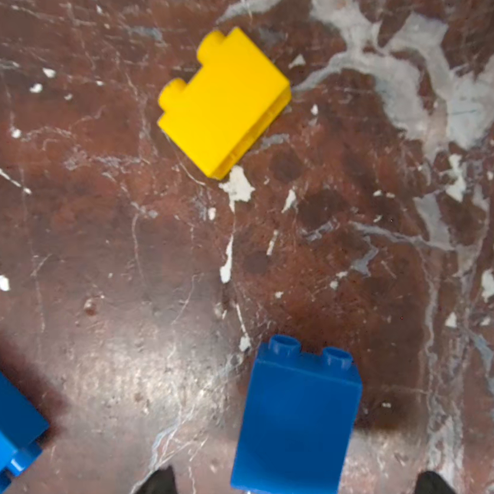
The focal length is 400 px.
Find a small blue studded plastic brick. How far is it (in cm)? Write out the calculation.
Location: (306, 389)
Edge pixels: (244, 408), (351, 434)
Apparent span = sqrt((351 - 244)^2 + (434 - 408)^2) = 110 px
Real span: about 3.1 cm
Depth = focal length * real span / apparent span = 400 * 3.1 / 110 = 11.3 cm
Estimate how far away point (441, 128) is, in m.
0.118
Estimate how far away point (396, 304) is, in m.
0.125
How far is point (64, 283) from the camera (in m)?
0.130
